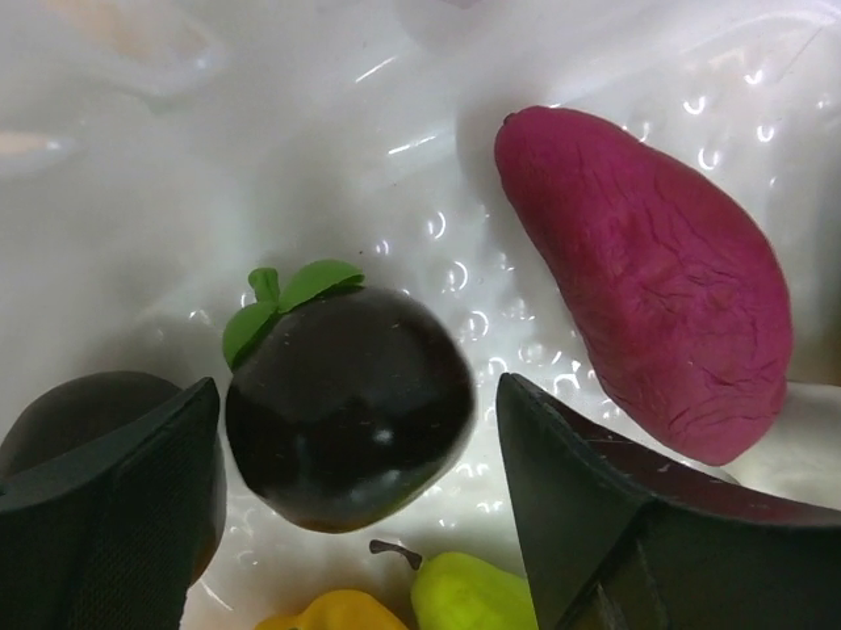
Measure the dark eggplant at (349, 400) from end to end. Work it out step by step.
Actual size ~ 6.6 cm
Edge pixels: (347, 264), (352, 529)
Size in pixels = sqrt((352 - 347)**2 + (529 - 264)**2) = 265 px
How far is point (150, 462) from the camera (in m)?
0.098
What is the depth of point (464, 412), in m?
0.137
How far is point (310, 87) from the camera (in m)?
0.157
